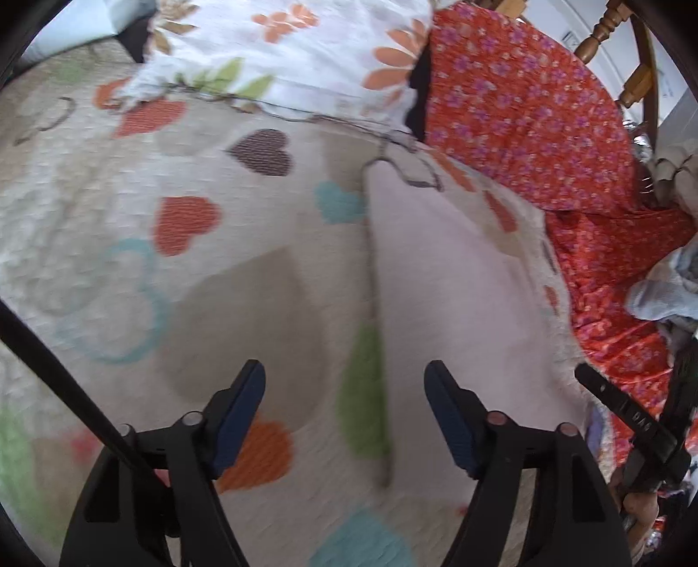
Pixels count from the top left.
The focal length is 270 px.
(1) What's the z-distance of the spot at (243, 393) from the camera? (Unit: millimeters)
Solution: Approximately 90 millimeters.
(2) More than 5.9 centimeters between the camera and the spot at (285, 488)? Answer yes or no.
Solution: Yes.
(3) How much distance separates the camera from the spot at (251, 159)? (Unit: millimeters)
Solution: It's about 235 millimeters away.
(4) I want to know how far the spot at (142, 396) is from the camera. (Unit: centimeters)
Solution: 11.8 centimeters or so.
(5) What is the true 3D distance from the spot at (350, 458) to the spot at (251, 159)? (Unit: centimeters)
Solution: ~27.4 centimeters
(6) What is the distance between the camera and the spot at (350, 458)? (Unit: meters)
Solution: The spot at (350, 458) sits about 0.151 meters away.
